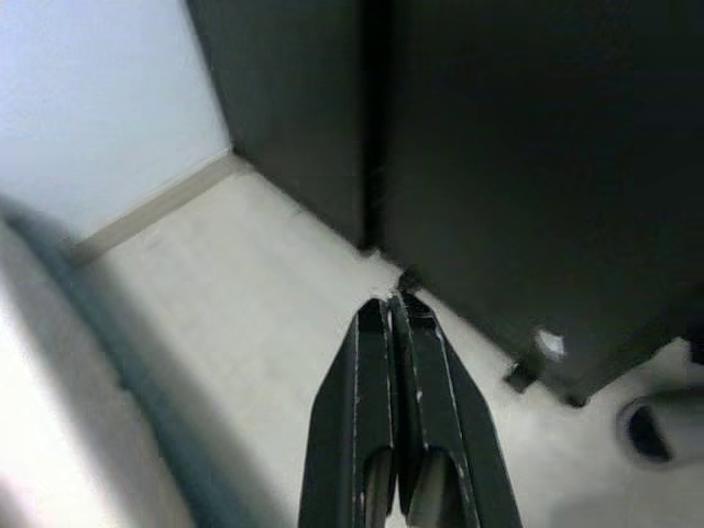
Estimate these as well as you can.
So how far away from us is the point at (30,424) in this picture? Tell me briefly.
Maybe 18.0 inches.
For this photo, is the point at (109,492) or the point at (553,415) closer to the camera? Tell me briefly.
It looks like the point at (109,492) is nearer.
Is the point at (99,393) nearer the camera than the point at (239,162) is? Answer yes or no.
Yes.
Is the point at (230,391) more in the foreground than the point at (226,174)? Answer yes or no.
Yes.
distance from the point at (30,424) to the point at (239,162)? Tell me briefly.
That's roughly 33.6 inches.
